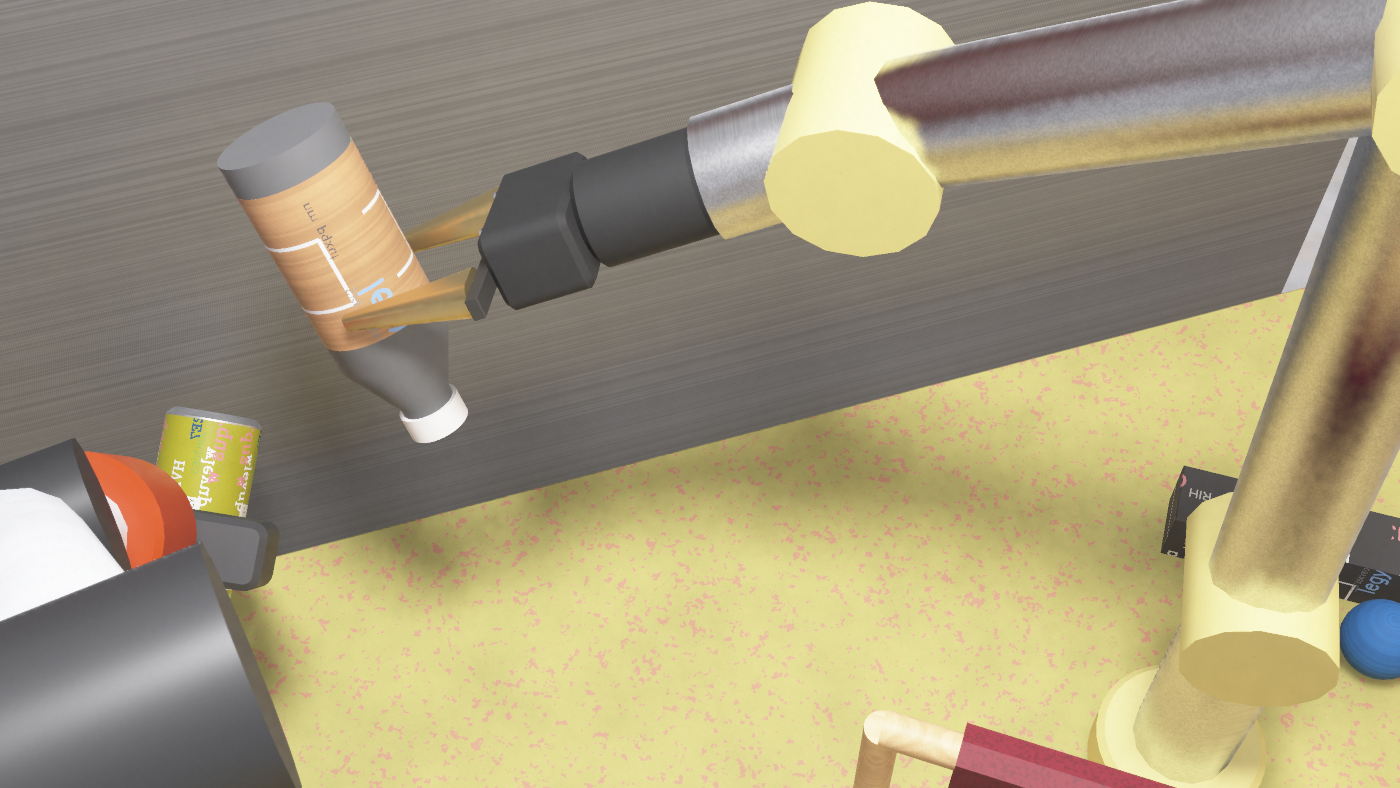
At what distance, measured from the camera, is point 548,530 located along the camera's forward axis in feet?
3.337

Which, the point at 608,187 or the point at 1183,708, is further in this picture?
the point at 1183,708

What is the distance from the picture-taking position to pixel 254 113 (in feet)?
2.606

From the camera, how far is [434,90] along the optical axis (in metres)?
0.818

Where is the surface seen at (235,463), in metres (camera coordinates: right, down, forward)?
(-0.258, 0.039, 0.883)

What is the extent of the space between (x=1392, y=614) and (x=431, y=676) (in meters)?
0.566

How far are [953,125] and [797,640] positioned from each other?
0.446 m

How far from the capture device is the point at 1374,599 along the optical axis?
94.1cm

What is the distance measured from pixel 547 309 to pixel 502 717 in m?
0.247

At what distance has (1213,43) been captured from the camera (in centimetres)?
52.7

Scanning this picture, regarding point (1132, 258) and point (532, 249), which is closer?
point (532, 249)

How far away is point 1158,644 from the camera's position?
3.166 feet

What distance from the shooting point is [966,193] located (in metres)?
1.015

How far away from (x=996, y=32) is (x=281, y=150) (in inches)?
17.09

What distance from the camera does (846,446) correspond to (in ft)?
3.458

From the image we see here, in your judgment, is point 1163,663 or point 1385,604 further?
point 1385,604

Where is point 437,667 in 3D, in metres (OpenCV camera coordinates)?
(-0.158, 0.165, 0.960)
